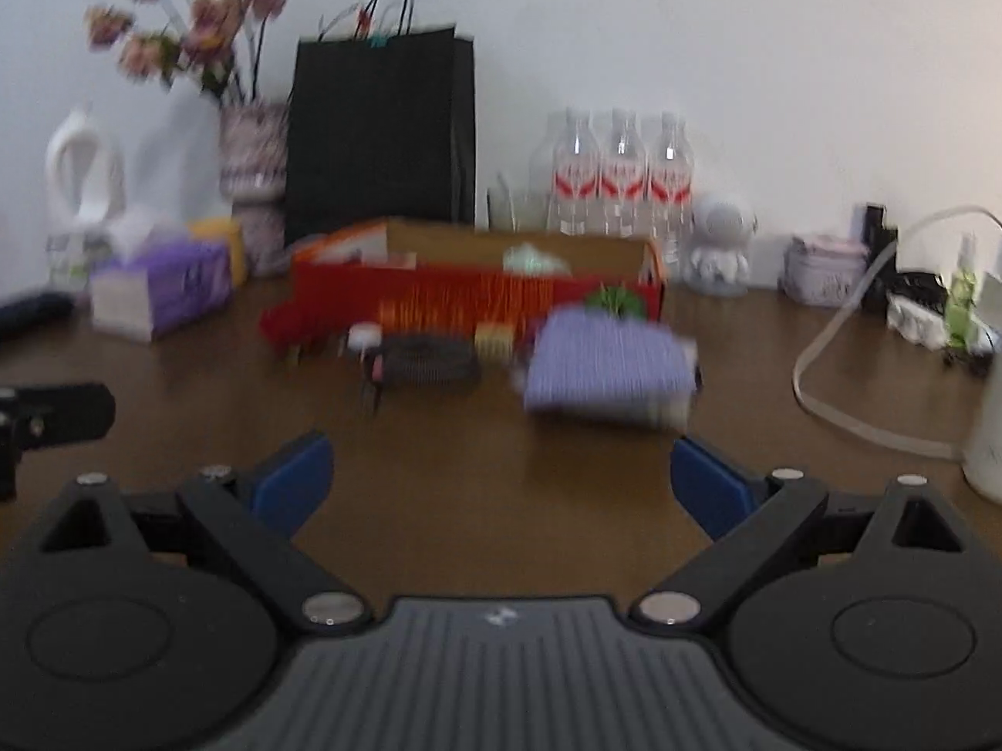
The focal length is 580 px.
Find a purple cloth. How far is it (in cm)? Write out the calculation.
Location: (588, 355)
Opposite edges: (531, 359), (682, 346)
Apparent size = √((682 − 531)² + (359 − 346)²) = 152 px
True size ≈ 9.6 cm
Distance = focal length × true size ÷ apparent size = 580 × 9.6 ÷ 152 = 36.6 cm
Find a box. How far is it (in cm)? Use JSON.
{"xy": [169, 286], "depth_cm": 48.3}
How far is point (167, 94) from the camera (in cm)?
90.5
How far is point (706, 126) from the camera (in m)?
0.72
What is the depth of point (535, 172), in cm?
79.6
